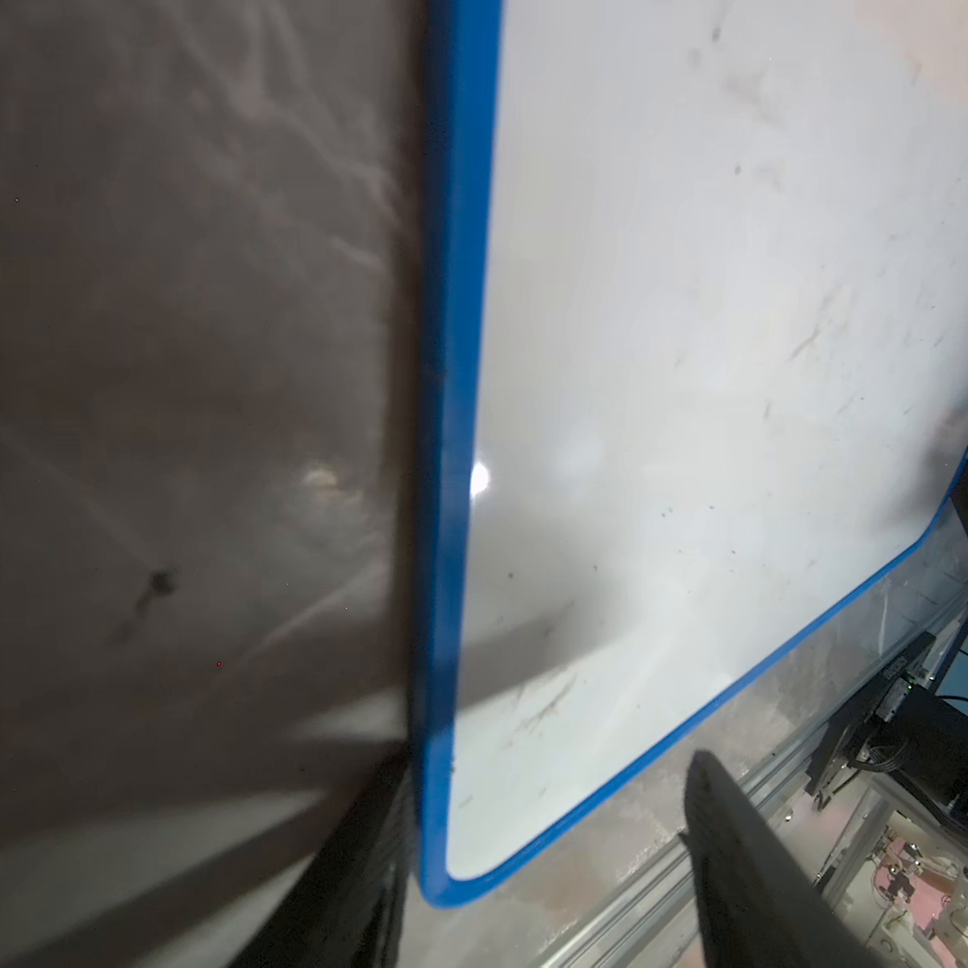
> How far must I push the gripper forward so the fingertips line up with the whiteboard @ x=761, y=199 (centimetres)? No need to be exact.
3 cm
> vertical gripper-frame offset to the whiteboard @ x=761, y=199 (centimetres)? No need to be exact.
up: 9 cm
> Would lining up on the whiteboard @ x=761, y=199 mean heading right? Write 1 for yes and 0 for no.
1
